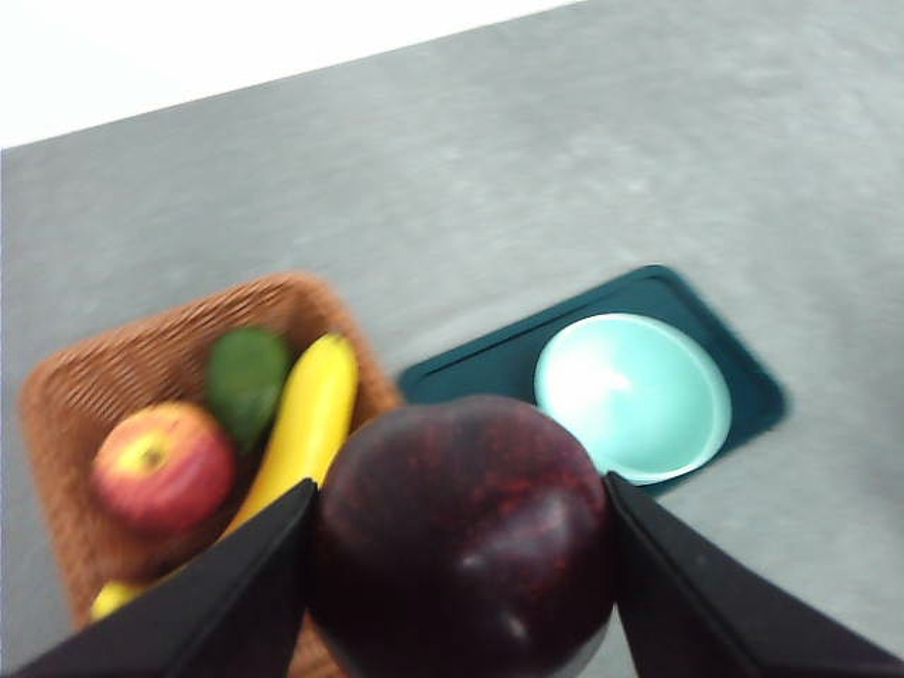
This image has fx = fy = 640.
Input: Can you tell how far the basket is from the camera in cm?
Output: The basket sits about 39.5 centimetres away.
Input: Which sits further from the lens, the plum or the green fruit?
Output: I'd go with the green fruit.
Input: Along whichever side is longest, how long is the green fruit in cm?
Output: Approximately 6.9 centimetres.
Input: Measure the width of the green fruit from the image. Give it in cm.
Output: Roughly 4.7 centimetres.
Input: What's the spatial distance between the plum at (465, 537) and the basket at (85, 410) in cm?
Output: Roughly 37.7 centimetres.
